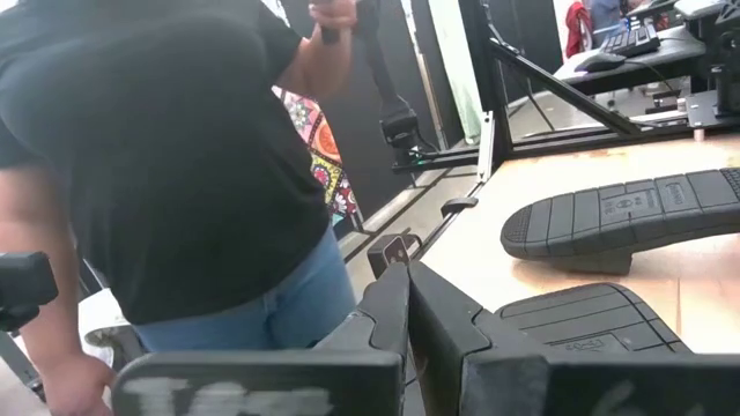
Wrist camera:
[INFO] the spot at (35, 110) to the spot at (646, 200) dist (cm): 60.8
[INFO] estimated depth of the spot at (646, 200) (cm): 34.3
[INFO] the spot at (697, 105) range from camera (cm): 63.7
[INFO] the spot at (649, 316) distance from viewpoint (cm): 23.1
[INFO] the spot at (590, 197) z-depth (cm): 39.4
